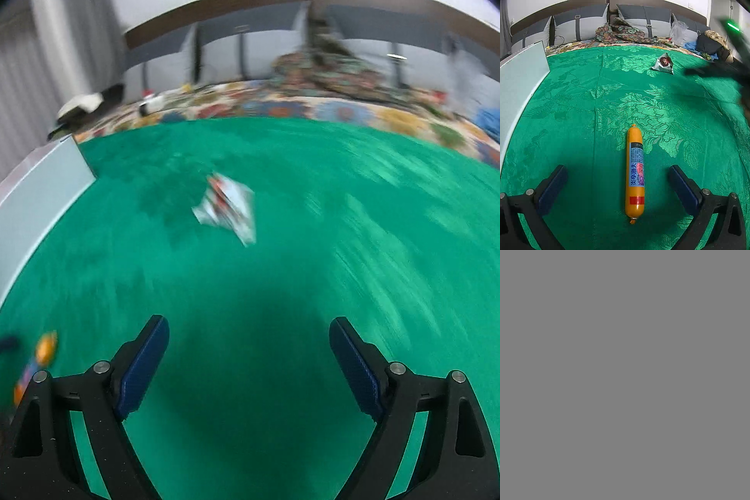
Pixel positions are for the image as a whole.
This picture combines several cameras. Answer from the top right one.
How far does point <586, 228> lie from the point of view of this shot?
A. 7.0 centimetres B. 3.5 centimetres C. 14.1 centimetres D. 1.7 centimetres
A
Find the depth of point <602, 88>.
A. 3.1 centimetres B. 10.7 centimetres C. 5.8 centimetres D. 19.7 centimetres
D
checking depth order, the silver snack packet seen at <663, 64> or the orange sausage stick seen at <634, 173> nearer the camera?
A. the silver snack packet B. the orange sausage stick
B
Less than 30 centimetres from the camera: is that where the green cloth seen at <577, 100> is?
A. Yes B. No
A
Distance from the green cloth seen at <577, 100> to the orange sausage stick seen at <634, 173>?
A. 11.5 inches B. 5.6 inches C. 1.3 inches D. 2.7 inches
B
